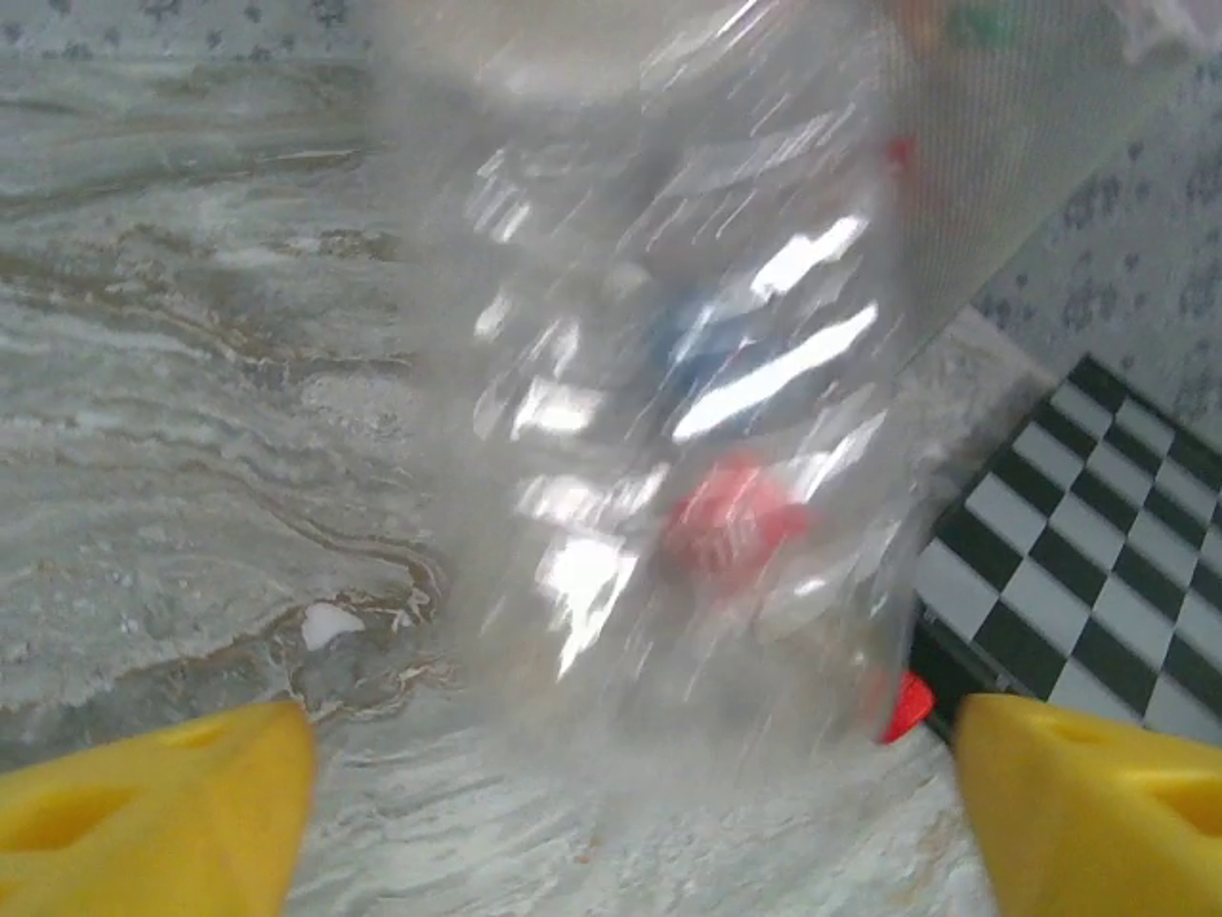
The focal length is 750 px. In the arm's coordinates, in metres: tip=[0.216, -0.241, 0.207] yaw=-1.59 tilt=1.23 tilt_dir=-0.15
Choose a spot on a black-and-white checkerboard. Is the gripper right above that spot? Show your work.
Black-and-white checkerboard: pixel (1072, 577)
Where the gripper would land: below the picture
Offset right in the picture ≈ 0.293 m
Offset up in the picture ≈ 0.185 m
Picture right, in the arm's axes = (cos(yaw), sin(yaw)) = (cos(-1.59), sin(-1.59)) = (-0.019, -1.000)
Picture up, in the arm's axes = (-sin(yaw), cos(yaw)) = (1.000, -0.019)
Move = offset right · picture right + offset up · picture up = 0.293 · (-0.019, -1.000) + 0.185 · (1.000, -0.019) = (0.179, -0.297) m
New position = tip + move = (0.216, -0.241) + (0.179, -0.297) = (0.395, -0.538) m
Distance to move = √(0.179² + (-0.297)²) = 0.347 m
Lined up (within 0.02 m)? 0.347 ≥ 0.02, so no
